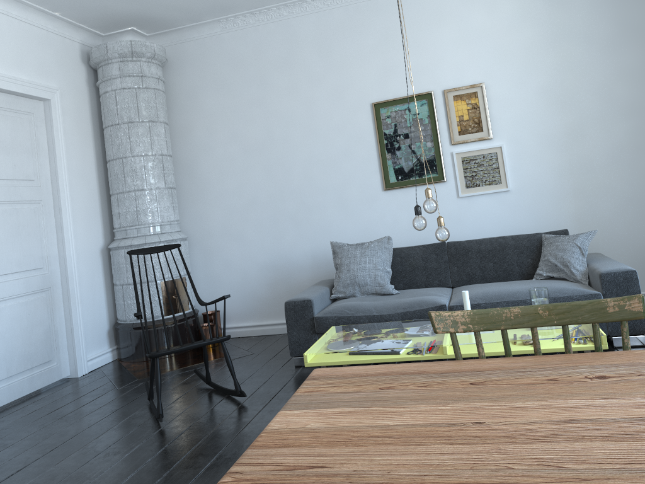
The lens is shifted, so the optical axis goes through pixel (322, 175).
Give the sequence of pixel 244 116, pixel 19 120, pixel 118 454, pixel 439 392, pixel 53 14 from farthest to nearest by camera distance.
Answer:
pixel 244 116
pixel 53 14
pixel 19 120
pixel 118 454
pixel 439 392

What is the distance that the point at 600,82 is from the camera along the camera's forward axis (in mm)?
4624

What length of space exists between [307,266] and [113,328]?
6.20ft

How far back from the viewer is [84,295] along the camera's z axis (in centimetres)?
485

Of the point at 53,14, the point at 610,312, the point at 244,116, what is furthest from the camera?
the point at 244,116

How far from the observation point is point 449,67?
4.95 metres

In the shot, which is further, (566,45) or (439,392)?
(566,45)

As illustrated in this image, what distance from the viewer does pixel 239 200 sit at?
17.8 feet

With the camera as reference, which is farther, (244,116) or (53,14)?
(244,116)

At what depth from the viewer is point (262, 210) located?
5.36 metres

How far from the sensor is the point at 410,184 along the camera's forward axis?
498 cm

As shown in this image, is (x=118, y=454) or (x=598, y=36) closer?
(x=118, y=454)

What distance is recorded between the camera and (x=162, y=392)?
12.6 feet

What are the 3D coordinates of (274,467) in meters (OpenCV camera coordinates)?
(-0.07, 0.45, 0.85)

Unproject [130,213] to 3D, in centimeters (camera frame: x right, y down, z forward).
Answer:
(-174, 34, 503)

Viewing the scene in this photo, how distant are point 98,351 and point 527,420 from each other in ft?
15.7

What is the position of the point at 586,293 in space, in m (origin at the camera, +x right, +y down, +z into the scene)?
(1.68, 0.75, 3.54)

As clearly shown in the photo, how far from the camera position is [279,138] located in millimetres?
5340

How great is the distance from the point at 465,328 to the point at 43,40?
4713mm

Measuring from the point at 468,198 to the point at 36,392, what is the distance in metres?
3.83

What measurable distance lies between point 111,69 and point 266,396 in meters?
3.30

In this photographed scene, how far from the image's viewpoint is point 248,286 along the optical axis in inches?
212

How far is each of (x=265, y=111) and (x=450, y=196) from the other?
1930 mm
